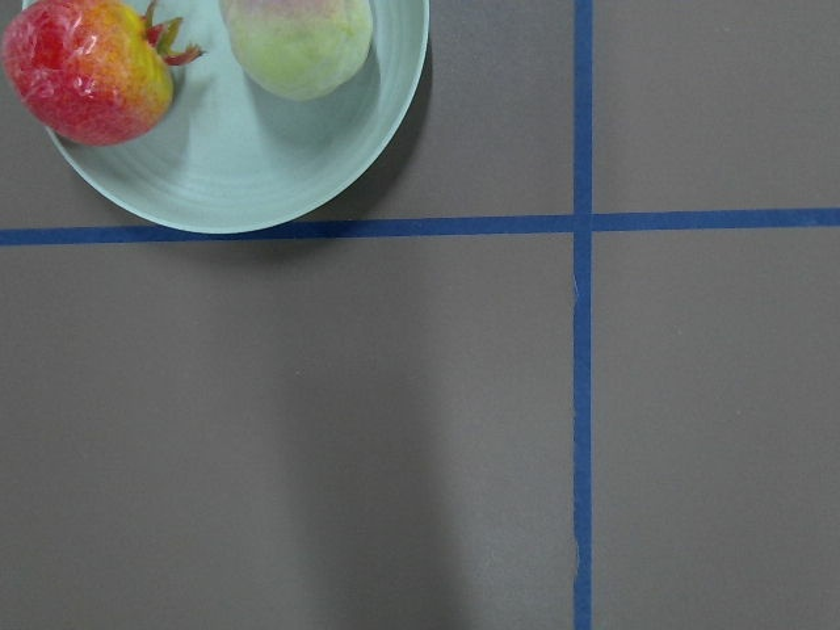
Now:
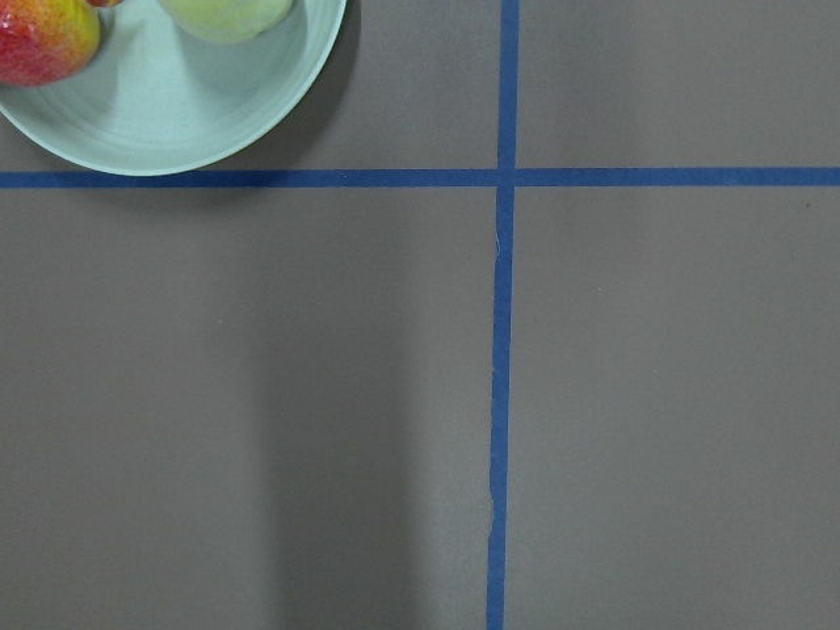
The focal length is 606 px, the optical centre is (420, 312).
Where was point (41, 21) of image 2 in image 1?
[124, 86]
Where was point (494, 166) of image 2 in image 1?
[570, 211]
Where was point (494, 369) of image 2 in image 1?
[574, 414]
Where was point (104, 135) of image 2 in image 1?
[176, 190]
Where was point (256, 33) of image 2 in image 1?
[333, 88]
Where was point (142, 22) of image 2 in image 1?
[212, 77]
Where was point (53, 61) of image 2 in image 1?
[133, 122]
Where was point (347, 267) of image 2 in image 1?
[423, 315]
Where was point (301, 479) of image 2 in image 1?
[381, 529]
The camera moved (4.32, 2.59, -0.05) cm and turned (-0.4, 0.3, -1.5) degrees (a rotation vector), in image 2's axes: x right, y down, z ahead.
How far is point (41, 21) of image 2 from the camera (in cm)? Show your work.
Match in image 1: (124, 86)
Lens distortion: small
With the camera's turn undone = (124, 86) rotated by (0.4, -0.3, 1.5) degrees = (125, 73)
Shift in x = 125 − 41 = 84 px
Pixels from centre = 125 − 420 = -295 px
Depth = (focal length × move right − pixels from centre × move ahead) ÷ shift = (606 × 4.32 − (-295) × (-0.05)) ÷ 84 = (2617.92 − 14.75) ÷ 84 = 2603.17 ÷ 84 = 31.0 cm
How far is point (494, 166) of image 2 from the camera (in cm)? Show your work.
Match in image 1: (570, 211)
Lens distortion: small
With the camera's turn undone = (570, 211) rotated by (0.4, -0.3, 1.5) degrees = (569, 211)
Shift in x = 569 − 494 = 75 px
Pixels from centre = 569 − 420 = 149 px
Depth = (focal length × move right − pixels from centre × move ahead) ÷ shift = (606 × 4.32 − 149 × (-0.05)) ÷ 75 = (2617.92 − (-7.45)) ÷ 75 = 2625.37 ÷ 75 = 35.0 cm
